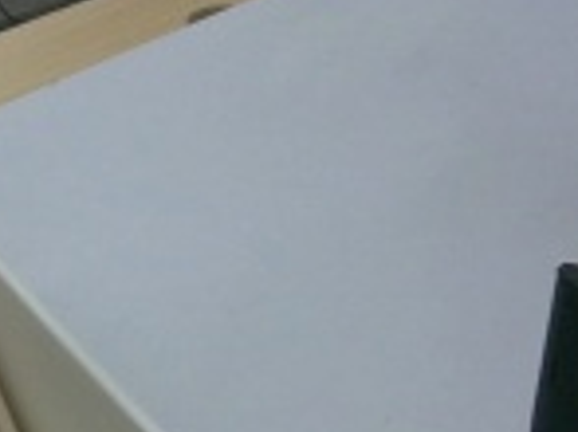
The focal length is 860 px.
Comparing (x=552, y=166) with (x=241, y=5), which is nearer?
(x=552, y=166)

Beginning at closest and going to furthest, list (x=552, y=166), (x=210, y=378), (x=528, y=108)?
(x=210, y=378)
(x=552, y=166)
(x=528, y=108)

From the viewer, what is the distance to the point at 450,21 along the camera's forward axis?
54.3cm

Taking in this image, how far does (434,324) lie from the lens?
344 mm

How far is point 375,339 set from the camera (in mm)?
331

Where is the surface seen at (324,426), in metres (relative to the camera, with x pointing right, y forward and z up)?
(0.011, 0.296, -0.071)

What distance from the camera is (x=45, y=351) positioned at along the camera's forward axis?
19.5 centimetres

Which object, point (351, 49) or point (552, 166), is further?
point (351, 49)

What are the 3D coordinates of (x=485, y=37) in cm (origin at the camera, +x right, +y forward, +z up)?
(10.8, 53.3, 10.2)

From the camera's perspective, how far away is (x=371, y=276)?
358 millimetres

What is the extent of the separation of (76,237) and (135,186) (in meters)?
0.044

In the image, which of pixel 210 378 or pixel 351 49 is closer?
pixel 210 378

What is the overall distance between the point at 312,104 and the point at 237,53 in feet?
0.202

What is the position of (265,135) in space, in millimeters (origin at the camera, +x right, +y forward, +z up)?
(-13, 428, 39)

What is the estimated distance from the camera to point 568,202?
1.364 ft

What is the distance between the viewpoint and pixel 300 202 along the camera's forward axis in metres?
0.390

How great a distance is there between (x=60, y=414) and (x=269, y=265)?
161 mm

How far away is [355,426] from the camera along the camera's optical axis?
298 mm

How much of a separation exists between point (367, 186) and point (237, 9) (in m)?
0.179

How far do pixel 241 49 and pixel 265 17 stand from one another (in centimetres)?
4.1

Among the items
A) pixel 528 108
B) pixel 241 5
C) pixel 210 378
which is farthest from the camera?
pixel 241 5

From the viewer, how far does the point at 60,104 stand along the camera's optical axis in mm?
427

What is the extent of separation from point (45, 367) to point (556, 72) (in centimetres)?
38.4
